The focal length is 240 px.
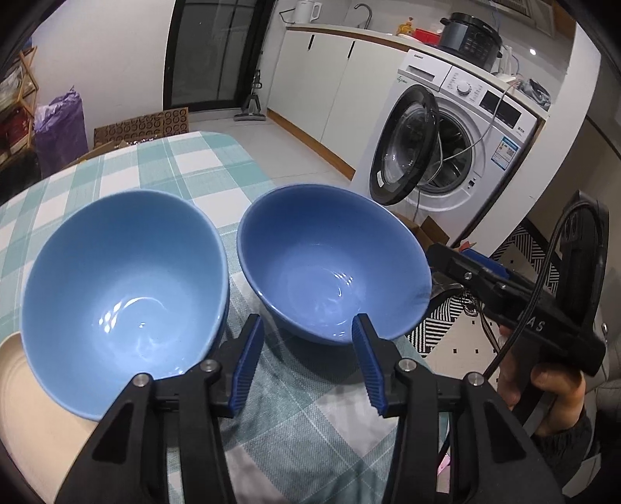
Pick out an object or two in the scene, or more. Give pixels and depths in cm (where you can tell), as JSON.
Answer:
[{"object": "checked tablecloth", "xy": [186, 163], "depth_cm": 35.8}, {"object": "single darker bowl", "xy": [333, 264], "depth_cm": 26.2}, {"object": "washing machine", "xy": [465, 128], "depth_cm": 64.8}, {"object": "cream plate", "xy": [23, 387]}]

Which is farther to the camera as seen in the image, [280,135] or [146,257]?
[280,135]

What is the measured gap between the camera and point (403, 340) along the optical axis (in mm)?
242

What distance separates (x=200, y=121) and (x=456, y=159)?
1.78 metres

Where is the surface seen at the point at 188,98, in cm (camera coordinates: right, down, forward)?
(-91.5, -120.7, 134.3)

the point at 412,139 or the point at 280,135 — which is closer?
the point at 412,139

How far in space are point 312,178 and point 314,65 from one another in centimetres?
82.5

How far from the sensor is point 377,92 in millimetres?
962

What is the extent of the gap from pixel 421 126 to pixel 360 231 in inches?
30.94

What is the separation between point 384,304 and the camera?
21.9 cm

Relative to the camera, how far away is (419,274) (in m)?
0.20

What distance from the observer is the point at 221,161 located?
0.38m

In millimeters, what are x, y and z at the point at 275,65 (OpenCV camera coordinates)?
(-269, -1563, 1464)

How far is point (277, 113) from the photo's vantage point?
5.517 feet

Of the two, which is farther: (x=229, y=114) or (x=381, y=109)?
(x=229, y=114)

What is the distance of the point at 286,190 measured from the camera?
22.3 cm

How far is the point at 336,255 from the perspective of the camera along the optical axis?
0.26 metres
